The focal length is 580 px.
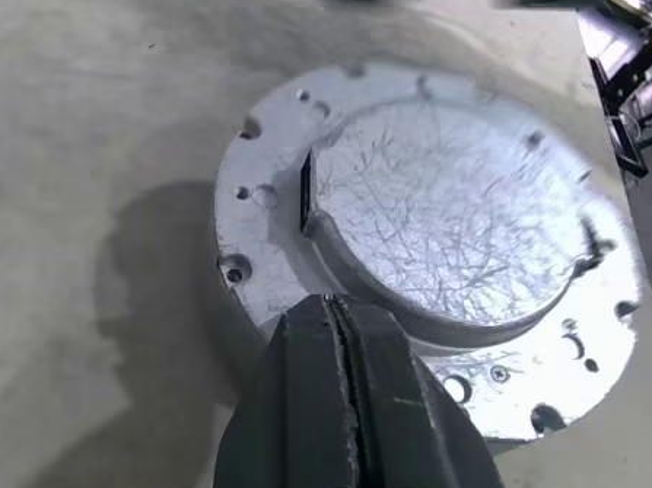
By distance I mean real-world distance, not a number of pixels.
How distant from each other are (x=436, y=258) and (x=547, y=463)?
59 mm

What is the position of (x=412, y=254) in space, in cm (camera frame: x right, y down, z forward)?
(1.7, 0.2, 11.4)

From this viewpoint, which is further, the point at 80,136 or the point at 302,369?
the point at 80,136

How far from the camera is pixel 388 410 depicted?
6.5 cm

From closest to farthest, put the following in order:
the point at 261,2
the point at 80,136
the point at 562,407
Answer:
the point at 562,407 < the point at 80,136 < the point at 261,2

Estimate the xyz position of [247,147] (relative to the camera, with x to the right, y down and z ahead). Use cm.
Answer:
(-1.7, -2.1, 12.5)

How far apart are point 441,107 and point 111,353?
9.4cm

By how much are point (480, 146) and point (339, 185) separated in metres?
0.04

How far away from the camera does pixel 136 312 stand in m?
0.12

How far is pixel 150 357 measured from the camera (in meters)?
0.11

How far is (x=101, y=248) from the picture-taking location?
12.3 cm

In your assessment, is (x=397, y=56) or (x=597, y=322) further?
(x=397, y=56)

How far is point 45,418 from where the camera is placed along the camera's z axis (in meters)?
0.09

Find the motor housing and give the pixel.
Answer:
[503,396]

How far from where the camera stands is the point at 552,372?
0.372ft

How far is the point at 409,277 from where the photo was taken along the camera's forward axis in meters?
0.11

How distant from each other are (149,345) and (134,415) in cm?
1.5

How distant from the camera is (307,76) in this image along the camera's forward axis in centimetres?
14.3
